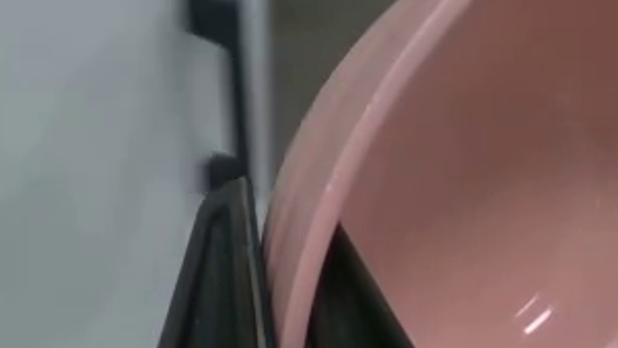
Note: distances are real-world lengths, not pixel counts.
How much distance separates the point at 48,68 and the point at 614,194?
0.522 ft

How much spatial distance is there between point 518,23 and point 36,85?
5.40 inches

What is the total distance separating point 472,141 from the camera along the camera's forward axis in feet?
0.497

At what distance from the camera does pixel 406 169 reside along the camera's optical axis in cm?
14.4

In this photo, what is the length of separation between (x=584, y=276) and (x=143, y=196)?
16.3cm

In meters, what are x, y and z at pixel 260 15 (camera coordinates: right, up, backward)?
(-0.021, 0.063, -0.278)

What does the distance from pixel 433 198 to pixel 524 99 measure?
0.028 m

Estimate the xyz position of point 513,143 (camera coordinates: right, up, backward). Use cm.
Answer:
(4.4, 0.6, -15.8)

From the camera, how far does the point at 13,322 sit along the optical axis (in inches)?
9.15

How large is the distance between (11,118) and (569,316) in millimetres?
164

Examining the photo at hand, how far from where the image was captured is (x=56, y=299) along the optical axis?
0.807 feet

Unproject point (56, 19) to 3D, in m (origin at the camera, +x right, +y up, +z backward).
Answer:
(-0.076, 0.046, -0.197)

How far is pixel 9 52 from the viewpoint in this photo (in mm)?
188

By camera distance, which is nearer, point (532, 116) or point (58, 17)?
point (532, 116)

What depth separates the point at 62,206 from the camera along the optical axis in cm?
22.9

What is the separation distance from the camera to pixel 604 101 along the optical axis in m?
0.160

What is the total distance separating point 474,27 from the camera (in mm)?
134

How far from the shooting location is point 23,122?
0.659ft
